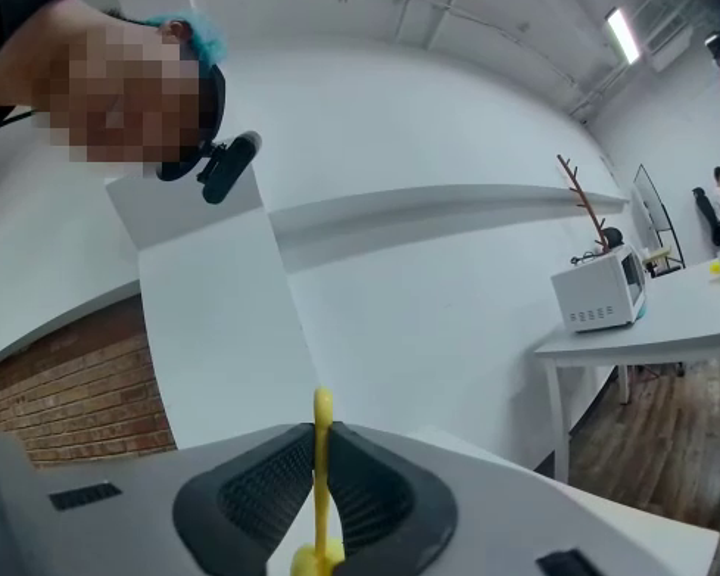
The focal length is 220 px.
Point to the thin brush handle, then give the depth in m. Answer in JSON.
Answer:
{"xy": [321, 473], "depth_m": 0.089}

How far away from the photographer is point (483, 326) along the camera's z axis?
0.871 meters

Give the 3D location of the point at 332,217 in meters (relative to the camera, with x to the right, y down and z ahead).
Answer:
(-0.094, -0.250, 0.770)

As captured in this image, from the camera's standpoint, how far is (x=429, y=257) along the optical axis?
884 millimetres

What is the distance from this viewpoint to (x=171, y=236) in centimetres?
48.2

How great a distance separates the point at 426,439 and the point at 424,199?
83.1 centimetres

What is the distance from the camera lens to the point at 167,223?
1.521 feet

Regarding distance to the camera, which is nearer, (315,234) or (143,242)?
(143,242)

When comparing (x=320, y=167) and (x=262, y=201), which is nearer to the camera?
(x=262, y=201)

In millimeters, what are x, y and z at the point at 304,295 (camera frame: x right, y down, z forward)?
(-181, 23, 710)

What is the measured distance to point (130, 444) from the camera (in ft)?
1.323

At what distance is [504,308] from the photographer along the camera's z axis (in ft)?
3.049

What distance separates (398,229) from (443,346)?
1.570ft

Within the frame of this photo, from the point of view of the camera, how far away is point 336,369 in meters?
0.671

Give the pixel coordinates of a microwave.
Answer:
(601, 293)

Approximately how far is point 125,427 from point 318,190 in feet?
3.440

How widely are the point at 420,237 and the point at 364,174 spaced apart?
0.335 metres

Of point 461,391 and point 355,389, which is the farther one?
point 461,391

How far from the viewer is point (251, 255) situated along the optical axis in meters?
0.530
